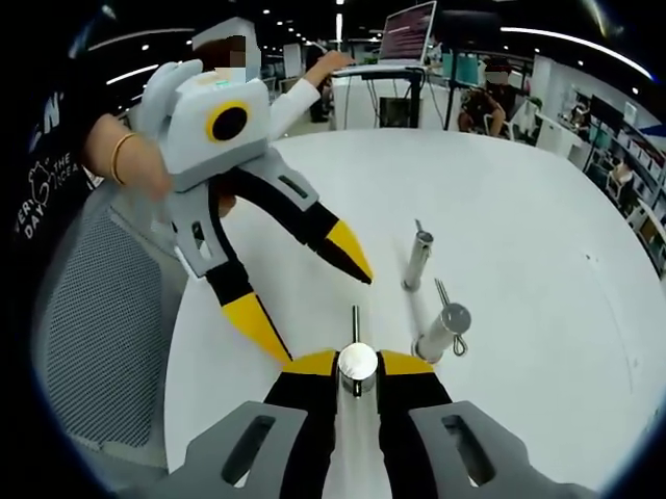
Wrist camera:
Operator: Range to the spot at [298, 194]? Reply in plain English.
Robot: Roughly 147 millimetres.
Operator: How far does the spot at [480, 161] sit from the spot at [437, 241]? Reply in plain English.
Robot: Close to 292 millimetres.
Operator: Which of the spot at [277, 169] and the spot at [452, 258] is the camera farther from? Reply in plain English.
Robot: The spot at [452, 258] is the farther one.
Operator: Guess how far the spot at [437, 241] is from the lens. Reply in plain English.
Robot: About 229 millimetres.
